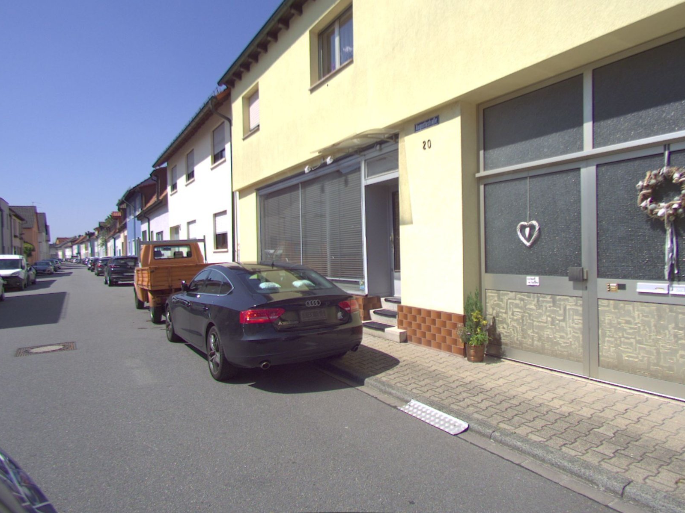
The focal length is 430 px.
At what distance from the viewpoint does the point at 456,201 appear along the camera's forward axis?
18.5 feet

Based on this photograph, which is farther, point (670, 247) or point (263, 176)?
point (263, 176)

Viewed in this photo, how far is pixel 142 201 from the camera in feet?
102

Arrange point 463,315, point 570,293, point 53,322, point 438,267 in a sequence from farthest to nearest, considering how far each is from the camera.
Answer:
1. point 53,322
2. point 438,267
3. point 463,315
4. point 570,293

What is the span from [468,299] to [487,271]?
0.44 metres

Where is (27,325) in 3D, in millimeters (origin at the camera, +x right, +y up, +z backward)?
(-7286, -1545, -9952)

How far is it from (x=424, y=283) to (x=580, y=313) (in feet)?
6.99

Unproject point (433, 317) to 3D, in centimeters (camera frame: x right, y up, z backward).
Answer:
(128, -84, -600)

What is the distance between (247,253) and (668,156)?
10.5 m

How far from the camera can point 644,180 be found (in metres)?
4.01

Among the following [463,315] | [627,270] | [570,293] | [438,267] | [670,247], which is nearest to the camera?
[670,247]

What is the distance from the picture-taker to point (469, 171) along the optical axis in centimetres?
560

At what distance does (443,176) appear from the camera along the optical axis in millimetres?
5811

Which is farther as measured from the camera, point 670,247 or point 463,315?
point 463,315

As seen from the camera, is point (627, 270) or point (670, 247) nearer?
point (670, 247)

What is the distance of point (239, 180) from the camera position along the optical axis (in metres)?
12.6

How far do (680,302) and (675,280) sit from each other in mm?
190

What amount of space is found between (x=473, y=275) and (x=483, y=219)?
2.40 ft

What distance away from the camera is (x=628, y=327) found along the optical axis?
417cm

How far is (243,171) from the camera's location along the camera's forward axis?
12.3 m

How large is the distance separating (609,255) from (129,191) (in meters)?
34.1

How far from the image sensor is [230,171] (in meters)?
13.9

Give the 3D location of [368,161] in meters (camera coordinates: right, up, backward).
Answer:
(0.46, 1.63, -7.53)
